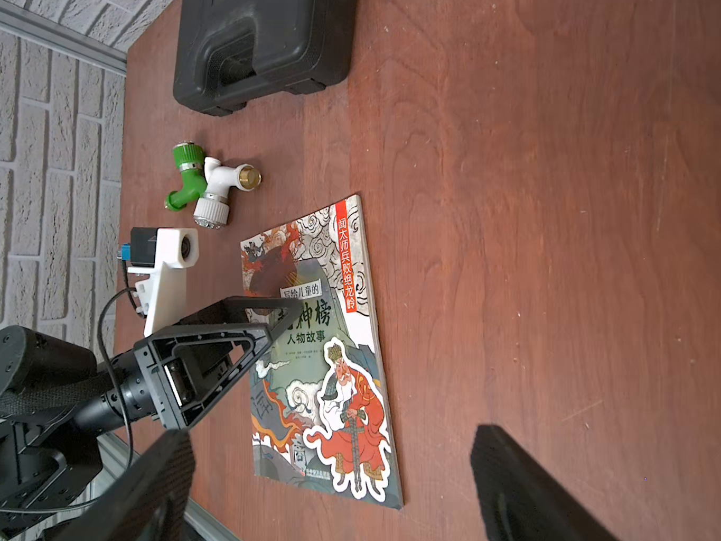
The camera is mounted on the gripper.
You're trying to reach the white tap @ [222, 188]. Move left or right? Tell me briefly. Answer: Left, I think.
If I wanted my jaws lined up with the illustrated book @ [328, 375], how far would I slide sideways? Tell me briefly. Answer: Maybe 0.9 centimetres to the left.
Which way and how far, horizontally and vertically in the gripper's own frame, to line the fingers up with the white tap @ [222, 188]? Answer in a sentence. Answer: Move 14.0 centimetres to the left and 4.5 centimetres down.
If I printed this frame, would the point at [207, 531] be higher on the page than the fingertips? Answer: No.
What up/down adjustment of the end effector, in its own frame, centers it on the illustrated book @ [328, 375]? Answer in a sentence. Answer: Shift 15.5 centimetres down.
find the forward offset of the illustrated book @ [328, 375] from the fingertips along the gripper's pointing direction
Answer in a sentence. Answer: That'd be 17.9 centimetres.
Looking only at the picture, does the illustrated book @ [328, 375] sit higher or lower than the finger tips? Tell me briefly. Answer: The illustrated book @ [328, 375] is higher in the picture.
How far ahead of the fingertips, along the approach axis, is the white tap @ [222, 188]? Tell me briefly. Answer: 34.9 centimetres in the pointing direction.
